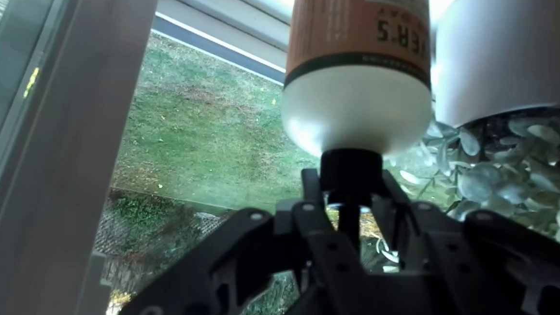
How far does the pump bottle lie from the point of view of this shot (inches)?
around 5.6in
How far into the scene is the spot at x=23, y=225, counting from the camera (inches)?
around 4.8in
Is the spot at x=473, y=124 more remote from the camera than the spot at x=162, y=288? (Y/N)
Y
